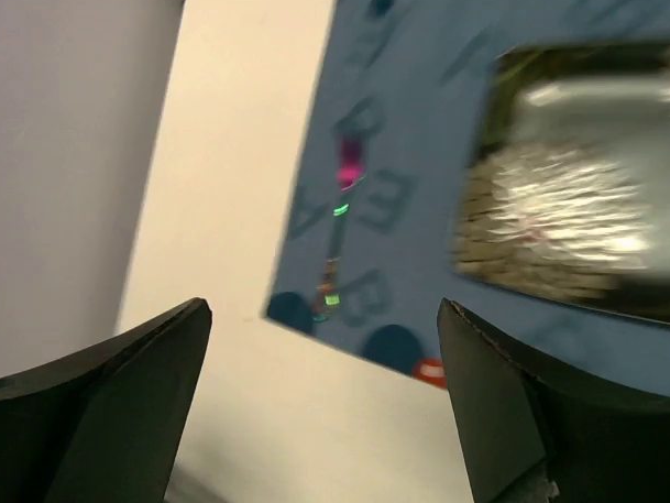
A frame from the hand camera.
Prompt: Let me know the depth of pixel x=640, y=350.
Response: around 11.6 in

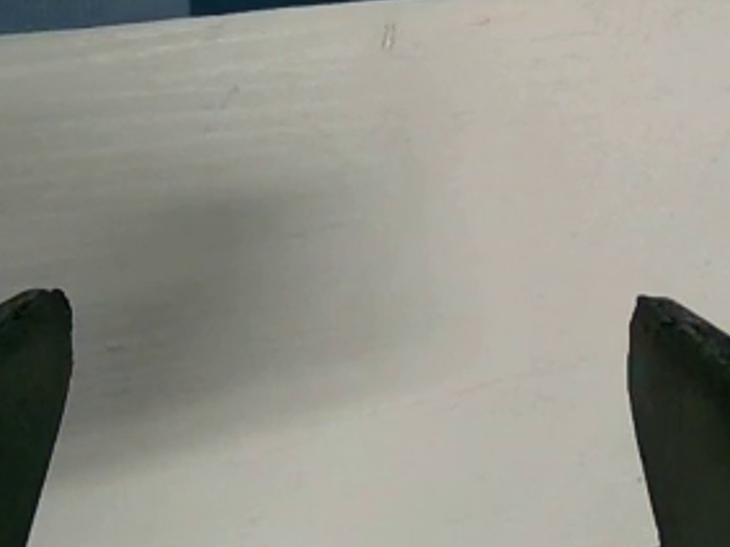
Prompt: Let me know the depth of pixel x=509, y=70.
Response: around 9.9 in

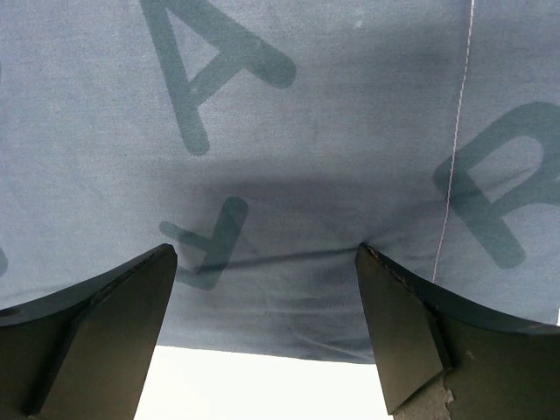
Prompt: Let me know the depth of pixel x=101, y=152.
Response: around 5.8 in

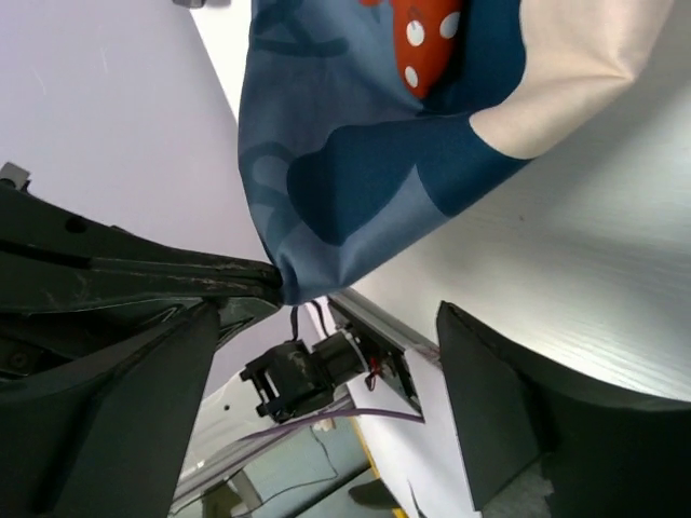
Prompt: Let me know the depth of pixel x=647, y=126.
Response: around 5.0 in

